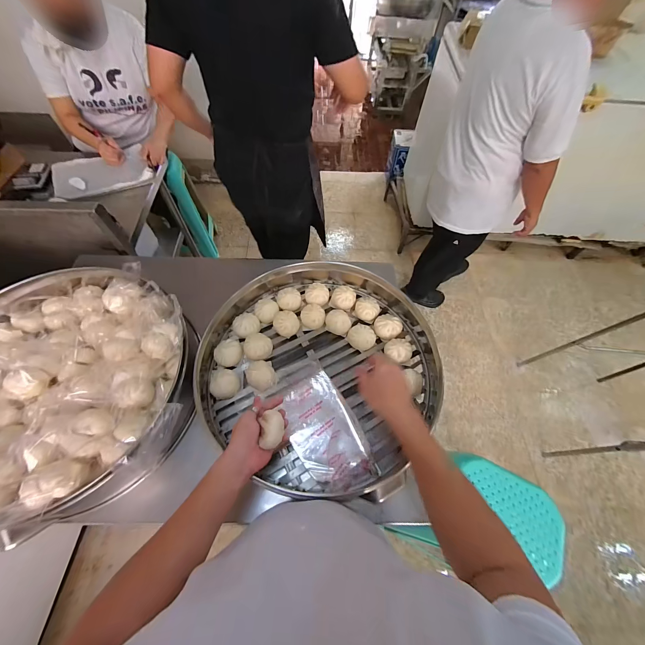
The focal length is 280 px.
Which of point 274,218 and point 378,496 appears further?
point 274,218

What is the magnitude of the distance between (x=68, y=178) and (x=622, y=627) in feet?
9.62

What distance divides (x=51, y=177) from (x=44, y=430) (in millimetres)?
1081

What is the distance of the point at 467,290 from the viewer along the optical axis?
2093mm

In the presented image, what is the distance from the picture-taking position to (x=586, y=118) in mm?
1607

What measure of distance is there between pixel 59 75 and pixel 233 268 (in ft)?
3.40

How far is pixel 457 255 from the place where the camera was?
1.50 meters

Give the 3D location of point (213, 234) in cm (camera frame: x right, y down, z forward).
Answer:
(-84.6, -68.7, 218.3)

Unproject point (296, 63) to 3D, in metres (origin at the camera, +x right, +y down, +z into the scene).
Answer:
(-0.077, -0.769, 0.834)

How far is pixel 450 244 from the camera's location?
141.3 cm

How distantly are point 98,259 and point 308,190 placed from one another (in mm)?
778

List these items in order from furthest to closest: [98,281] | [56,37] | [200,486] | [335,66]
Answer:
[56,37] → [335,66] → [98,281] → [200,486]

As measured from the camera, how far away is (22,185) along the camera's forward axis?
1.10 metres

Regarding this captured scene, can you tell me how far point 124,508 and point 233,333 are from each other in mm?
479

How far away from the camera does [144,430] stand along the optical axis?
53.7 cm

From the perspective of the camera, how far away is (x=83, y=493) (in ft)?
1.64

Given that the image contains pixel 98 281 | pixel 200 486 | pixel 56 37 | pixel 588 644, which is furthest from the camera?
pixel 588 644

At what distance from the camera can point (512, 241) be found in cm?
224.6

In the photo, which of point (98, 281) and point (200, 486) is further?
point (98, 281)

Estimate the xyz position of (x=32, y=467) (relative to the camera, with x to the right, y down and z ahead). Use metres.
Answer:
(-0.524, 0.262, 0.507)

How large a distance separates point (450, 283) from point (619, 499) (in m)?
1.49

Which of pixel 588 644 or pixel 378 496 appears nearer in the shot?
pixel 378 496

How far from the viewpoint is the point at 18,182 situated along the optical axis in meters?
1.11
